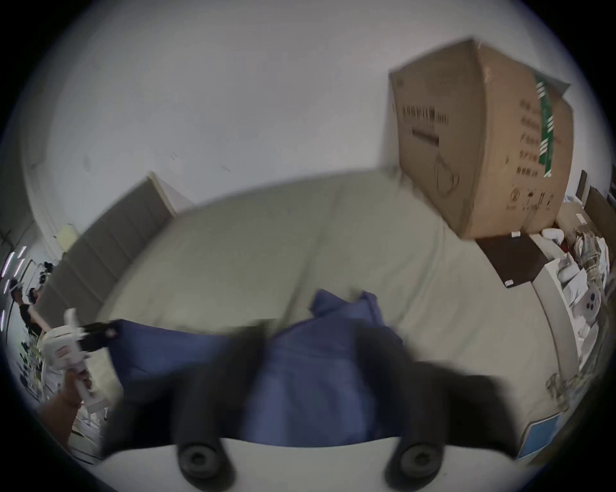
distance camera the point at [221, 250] Roughly 54.1 cm from the viewpoint.
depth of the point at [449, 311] The camera is 24.9 cm from the point at [449, 311].
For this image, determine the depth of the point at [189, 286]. About 44.5 cm.
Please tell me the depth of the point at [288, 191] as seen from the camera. Its depth is about 77.3 cm.
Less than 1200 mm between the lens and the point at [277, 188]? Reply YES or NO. YES
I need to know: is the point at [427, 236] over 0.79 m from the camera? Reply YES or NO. NO
